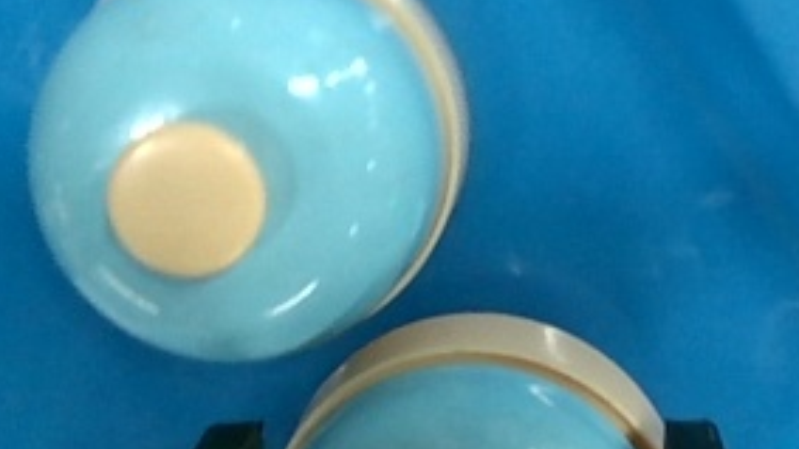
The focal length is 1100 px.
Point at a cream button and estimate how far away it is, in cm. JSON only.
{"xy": [182, 196], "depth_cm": 14.1}
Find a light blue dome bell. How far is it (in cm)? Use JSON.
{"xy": [252, 122], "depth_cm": 14.5}
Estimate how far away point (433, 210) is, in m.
0.164
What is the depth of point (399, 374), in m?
0.157
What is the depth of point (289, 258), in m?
0.148
